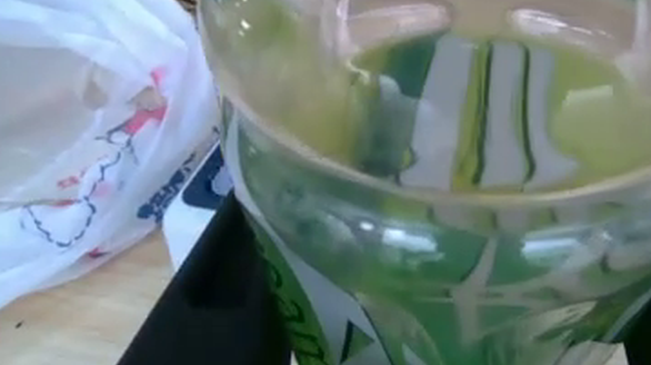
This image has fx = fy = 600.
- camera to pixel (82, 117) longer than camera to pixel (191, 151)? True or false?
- True.
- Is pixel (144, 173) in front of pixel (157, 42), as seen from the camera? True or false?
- True.
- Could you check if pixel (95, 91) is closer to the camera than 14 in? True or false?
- False.
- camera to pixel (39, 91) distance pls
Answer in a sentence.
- Its depth is about 22 in.
